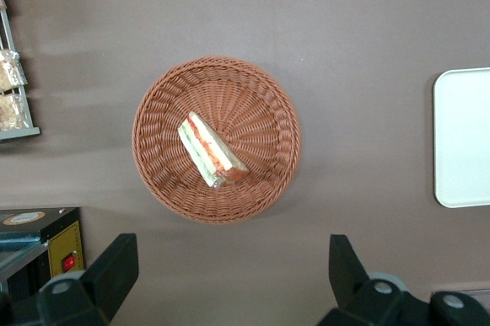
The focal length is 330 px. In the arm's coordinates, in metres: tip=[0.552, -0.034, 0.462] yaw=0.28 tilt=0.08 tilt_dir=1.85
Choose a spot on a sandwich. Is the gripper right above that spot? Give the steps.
Sandwich: pixel (219, 168)
Where the gripper would land: (252, 142)
Gap right in the image ≈ -0.049 m
Gap up in the image ≈ -0.027 m
Image right, in the arm's axes = (cos(yaw), sin(yaw)) = (cos(0.28), sin(0.28)) = (0.961, 0.276)
Image up, in the arm's axes = (-sin(yaw), cos(yaw)) = (-0.276, 0.961)
Move = gap right · image right + gap up · image up = -0.049 · (0.961, 0.276) + (-0.027) · (-0.276, 0.961) = (-0.040, -0.039) m
New position = tip + move = (0.552, -0.034) + (-0.040, -0.039) = (0.512, -0.073) m
Distance to move = √((-0.040)² + (-0.039)²) = 0.056 m
Lined up (within 0.02 m)? 0.056 ≥ 0.02, so no
